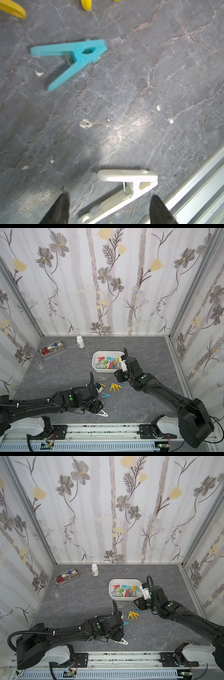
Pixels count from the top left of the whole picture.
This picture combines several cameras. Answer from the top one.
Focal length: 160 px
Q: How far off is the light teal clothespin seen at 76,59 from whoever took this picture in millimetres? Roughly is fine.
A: about 119mm
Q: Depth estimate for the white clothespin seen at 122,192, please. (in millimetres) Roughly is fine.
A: about 149mm
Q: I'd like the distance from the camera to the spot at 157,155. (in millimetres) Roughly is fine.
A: about 166mm
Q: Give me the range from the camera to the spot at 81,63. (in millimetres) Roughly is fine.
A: about 120mm
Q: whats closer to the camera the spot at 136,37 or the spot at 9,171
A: the spot at 9,171
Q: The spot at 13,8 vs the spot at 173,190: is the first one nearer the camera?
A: yes
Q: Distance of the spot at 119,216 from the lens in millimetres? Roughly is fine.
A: about 154mm
